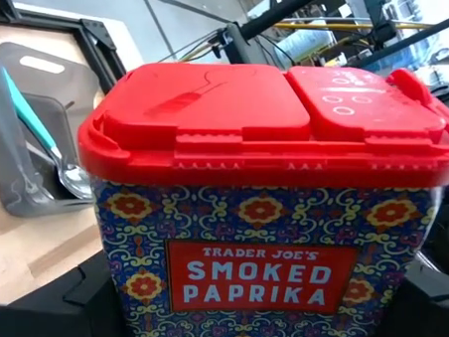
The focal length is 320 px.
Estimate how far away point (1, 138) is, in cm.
35.7
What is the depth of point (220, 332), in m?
0.074
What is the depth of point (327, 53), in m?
1.120
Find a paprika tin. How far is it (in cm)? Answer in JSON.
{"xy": [270, 189], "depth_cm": 5.3}
